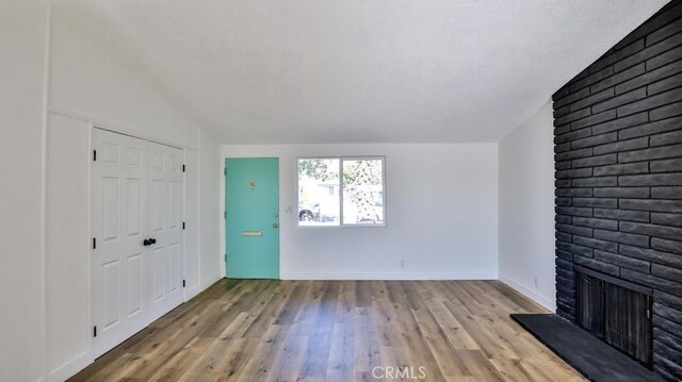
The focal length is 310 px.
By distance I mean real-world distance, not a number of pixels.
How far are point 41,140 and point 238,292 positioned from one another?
2845 millimetres

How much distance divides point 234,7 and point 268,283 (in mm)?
3694

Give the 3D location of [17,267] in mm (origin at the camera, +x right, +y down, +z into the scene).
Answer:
(-2071, 491, 1972)

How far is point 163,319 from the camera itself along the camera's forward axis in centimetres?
337

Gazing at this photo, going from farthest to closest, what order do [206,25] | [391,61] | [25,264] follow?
[391,61]
[206,25]
[25,264]

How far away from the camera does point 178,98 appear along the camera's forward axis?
352 centimetres

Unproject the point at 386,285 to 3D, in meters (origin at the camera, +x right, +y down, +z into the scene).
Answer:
(0.67, 1.41, 4.57)

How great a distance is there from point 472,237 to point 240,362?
12.4ft

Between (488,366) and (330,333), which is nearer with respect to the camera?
(488,366)

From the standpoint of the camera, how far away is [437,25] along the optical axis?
2410 mm

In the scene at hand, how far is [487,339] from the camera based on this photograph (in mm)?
2871

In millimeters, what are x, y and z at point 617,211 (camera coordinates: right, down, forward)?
(2373, 174, 2643)

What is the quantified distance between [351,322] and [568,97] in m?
3.29

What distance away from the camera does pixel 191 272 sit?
13.3 feet

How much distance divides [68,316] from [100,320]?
0.34m

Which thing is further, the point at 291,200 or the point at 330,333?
the point at 291,200

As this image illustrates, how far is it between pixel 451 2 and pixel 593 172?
2.10 m

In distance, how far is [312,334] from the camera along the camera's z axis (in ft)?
9.89

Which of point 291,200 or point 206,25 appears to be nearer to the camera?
point 206,25

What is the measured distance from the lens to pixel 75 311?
2391 mm

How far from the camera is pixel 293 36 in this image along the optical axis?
100 inches

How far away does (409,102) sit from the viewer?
3.61 meters

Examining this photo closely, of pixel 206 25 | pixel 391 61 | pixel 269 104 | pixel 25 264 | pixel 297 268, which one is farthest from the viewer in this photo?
pixel 297 268
